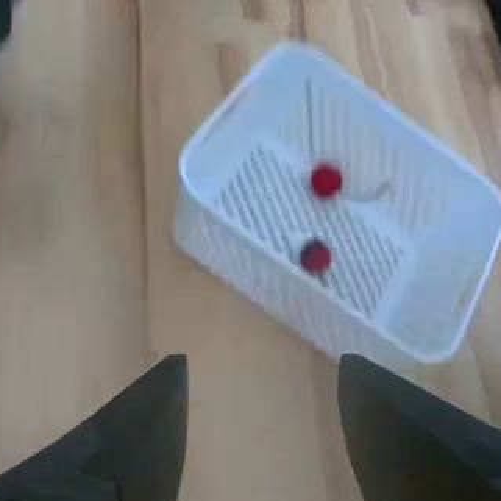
From the middle of the image, which direction, right or left, should a sideways sweep go so that it meets the basket at x=411, y=225 on its way to the border?
=> right
Suppose a hand presses on the camera-view right side of the red fruit at x=325, y=180 and shoves it sideways; will the red fruit at x=325, y=180 go toward the gripper or away from the gripper?
=> toward the gripper
After the wrist spins the camera 180 degrees about its viewing axis, where does the basket at x=411, y=225 appear, left or right?
=> left
